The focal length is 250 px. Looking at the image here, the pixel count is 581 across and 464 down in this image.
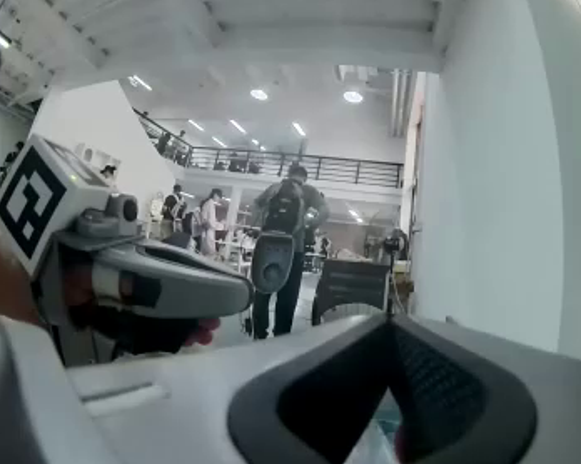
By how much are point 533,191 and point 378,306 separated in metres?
1.497

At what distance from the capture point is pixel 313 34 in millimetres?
1681

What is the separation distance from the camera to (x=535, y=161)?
0.328m

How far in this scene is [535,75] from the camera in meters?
0.292

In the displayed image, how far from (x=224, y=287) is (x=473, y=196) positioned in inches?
36.13

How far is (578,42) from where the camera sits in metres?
0.206

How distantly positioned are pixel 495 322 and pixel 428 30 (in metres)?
2.029

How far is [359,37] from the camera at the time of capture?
1.541 metres

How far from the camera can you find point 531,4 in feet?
0.831

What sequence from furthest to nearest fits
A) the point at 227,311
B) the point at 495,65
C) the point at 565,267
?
1. the point at 495,65
2. the point at 565,267
3. the point at 227,311

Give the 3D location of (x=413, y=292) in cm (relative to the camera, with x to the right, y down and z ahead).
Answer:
(109.6, 60.8, 214.6)

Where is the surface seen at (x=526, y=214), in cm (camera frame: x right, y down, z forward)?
(48.4, -2.1, 36.8)

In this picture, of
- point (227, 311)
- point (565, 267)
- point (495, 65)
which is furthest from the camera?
point (495, 65)

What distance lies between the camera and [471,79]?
75.0cm

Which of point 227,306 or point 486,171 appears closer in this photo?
point 227,306

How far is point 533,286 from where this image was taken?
1.075 ft

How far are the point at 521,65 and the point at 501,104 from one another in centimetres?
15.4

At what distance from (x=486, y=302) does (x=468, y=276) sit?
0.213m

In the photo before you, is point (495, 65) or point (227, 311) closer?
point (227, 311)

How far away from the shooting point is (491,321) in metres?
0.514

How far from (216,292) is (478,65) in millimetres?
1138

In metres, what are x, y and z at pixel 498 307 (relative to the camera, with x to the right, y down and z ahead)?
(0.499, 0.220, 0.484)
